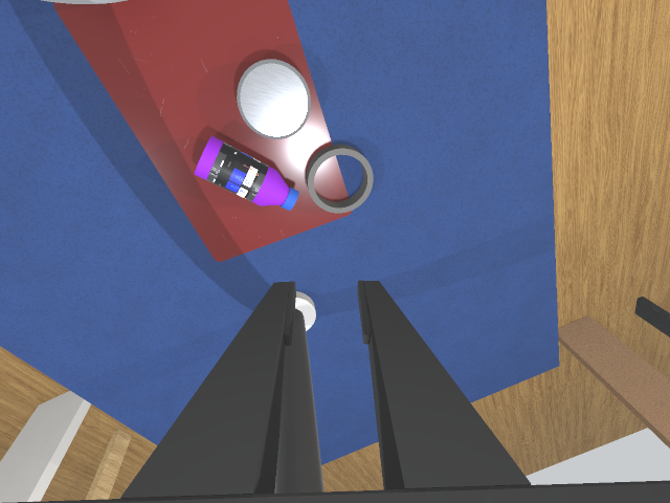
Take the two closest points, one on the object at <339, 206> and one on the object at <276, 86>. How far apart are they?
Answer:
about 4.3 cm
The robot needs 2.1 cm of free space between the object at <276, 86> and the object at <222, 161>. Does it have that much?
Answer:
yes
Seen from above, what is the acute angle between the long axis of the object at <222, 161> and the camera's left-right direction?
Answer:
about 32 deg
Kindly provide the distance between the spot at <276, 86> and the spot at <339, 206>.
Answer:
about 17.6 cm
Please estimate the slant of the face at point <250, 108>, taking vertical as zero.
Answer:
about 90 deg
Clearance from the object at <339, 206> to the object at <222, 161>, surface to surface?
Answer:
about 1.4 cm
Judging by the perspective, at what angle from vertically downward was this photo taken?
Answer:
about 32 deg
